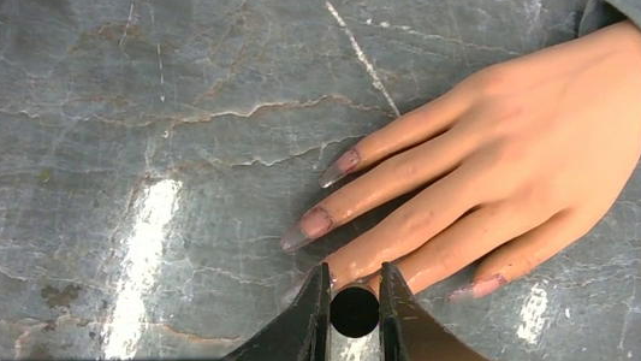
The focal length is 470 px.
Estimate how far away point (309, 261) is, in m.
0.203
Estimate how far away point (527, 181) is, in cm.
18.9
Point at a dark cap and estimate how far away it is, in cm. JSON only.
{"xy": [355, 312], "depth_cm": 15.4}
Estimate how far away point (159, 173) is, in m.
0.188
